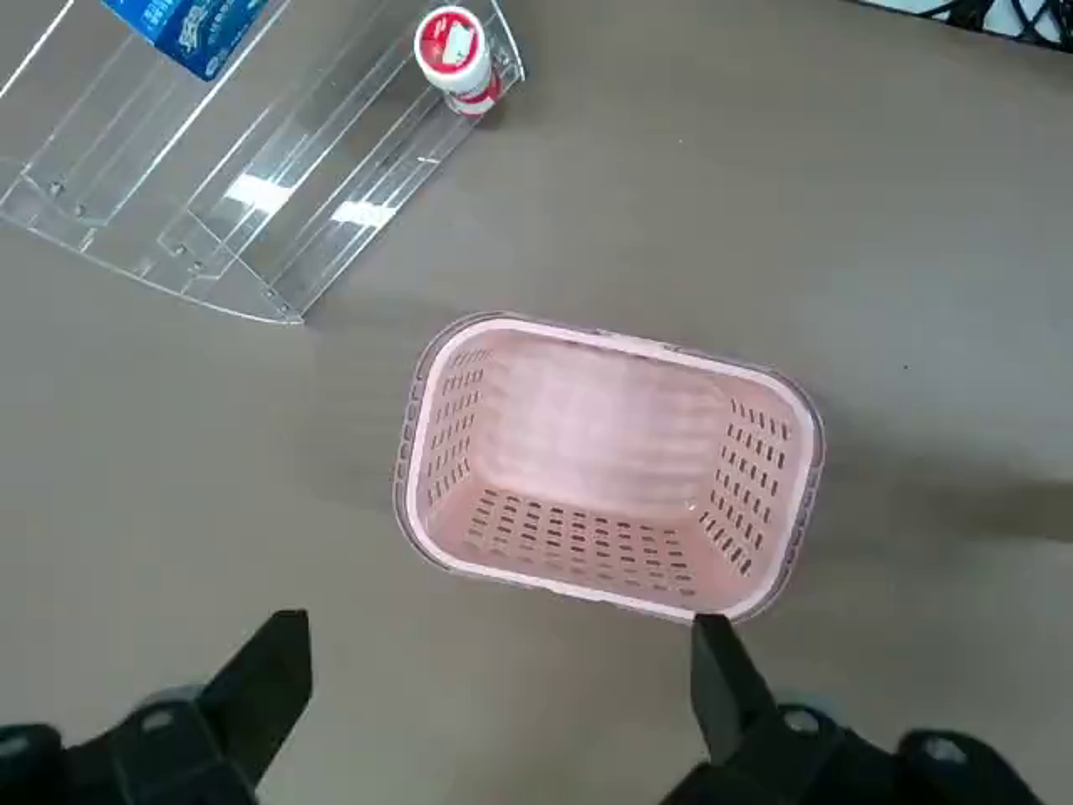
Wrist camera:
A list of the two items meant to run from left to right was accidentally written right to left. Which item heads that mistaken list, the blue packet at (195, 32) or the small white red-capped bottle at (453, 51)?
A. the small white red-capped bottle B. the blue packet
A
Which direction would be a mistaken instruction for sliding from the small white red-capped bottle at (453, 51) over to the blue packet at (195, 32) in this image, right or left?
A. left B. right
B
